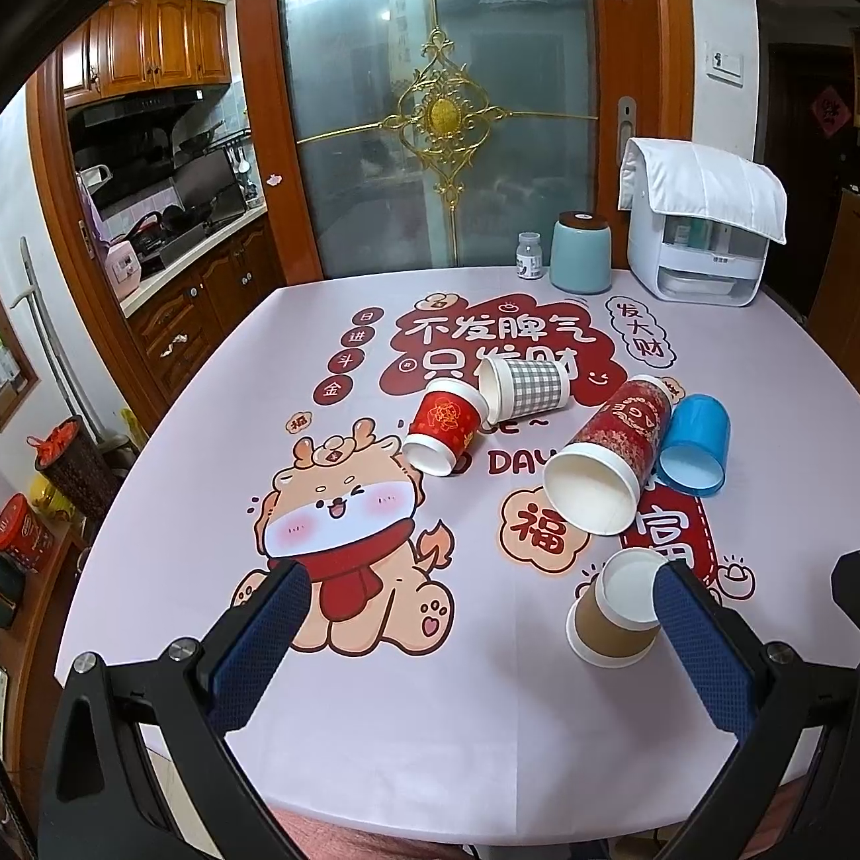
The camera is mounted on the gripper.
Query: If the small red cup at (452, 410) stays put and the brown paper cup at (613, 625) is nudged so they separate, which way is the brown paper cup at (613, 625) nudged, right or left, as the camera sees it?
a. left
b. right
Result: b
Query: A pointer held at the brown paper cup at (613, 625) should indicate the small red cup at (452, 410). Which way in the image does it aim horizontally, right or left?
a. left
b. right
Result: a
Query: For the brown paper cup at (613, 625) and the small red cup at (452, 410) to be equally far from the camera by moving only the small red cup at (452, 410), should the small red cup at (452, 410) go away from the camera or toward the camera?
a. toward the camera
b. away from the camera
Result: a
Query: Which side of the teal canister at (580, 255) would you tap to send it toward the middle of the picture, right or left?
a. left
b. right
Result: b
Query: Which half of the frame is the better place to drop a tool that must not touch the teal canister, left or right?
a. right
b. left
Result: b
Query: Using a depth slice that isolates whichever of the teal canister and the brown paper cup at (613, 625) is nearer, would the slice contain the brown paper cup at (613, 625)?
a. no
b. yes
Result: b
